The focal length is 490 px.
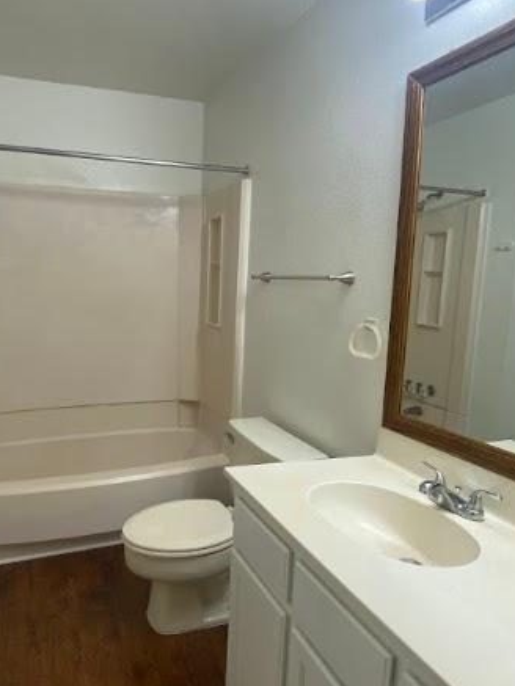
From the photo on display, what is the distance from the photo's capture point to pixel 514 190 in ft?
4.12

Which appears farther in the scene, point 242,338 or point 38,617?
point 242,338

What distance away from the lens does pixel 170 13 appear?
6.40 feet

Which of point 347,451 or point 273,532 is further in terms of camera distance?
point 347,451

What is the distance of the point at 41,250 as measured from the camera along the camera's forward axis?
271 centimetres

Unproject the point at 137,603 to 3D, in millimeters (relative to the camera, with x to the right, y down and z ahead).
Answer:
(-522, 1114, 2046)

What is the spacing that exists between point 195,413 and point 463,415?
82.9 inches

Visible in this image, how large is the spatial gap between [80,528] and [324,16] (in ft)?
7.84

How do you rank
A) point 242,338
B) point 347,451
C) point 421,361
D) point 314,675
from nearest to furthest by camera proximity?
point 314,675 < point 421,361 < point 347,451 < point 242,338

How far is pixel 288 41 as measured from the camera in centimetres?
210

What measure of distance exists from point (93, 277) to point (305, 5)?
1736 mm

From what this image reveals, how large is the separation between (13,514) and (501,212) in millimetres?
2197

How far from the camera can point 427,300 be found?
1.49 m

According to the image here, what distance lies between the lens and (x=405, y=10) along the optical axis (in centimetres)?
154

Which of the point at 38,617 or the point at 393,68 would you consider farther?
the point at 38,617

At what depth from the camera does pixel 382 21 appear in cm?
162

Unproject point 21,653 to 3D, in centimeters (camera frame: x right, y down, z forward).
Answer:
(-88, 115, 171)

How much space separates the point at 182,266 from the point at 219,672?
7.05ft

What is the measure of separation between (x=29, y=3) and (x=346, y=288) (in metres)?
1.65

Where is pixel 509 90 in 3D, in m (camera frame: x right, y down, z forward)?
(0.58, -0.60, 1.28)

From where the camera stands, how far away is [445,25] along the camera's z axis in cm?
143

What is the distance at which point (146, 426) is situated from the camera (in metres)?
3.14

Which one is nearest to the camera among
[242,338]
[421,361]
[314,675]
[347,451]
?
[314,675]
